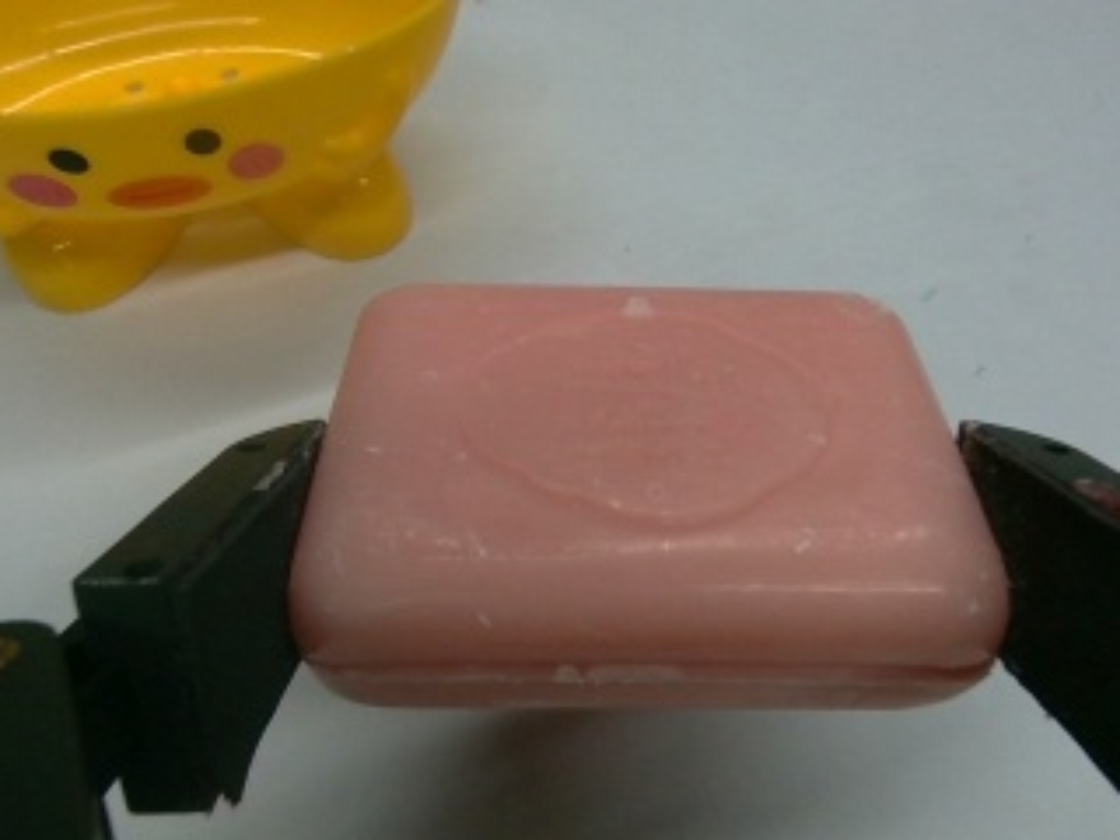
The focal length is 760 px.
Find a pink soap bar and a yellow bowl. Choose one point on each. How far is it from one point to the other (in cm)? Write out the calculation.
Pink soap bar: pixel (642, 516), depth ~ 7.5 cm
Yellow bowl: pixel (64, 124), depth ~ 11.8 cm
Difference across the image ~ 10.2 cm
Depth difference = 11.8 - 7.5 = 4.3 cm
Straight-line distance = sqrt(difference across the image**2 + depth difference**2) = sqrt(10.2**2 + 4.3**2) = 11.1 cm
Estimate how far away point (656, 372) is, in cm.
8.6
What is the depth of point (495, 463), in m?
0.079
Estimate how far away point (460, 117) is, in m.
0.202
